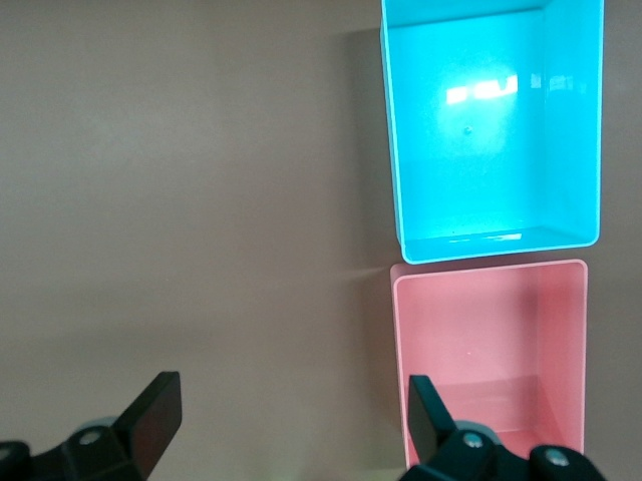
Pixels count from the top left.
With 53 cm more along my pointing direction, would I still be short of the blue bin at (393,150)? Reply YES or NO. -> NO
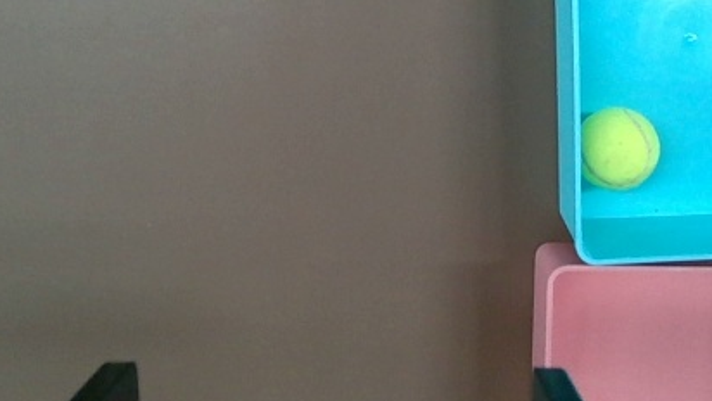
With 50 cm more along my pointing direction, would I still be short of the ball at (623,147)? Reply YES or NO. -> NO
